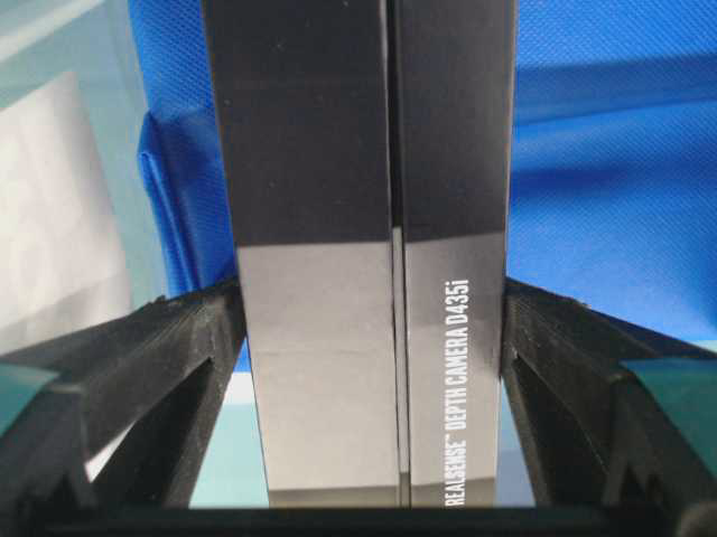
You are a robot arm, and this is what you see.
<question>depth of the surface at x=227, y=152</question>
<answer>Roughly 0.131 m.</answer>
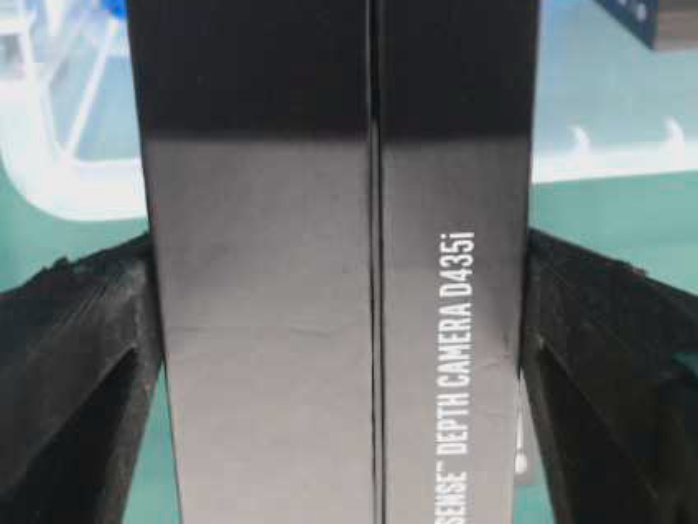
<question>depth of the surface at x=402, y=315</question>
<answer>Roughly 0.155 m.</answer>
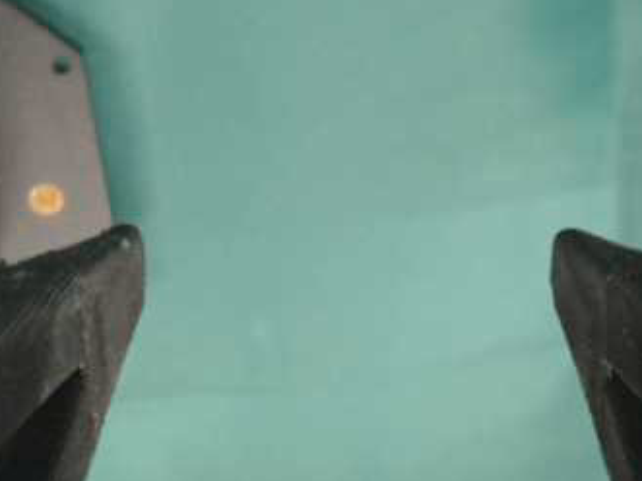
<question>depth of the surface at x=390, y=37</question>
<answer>Roughly 0.424 m.</answer>
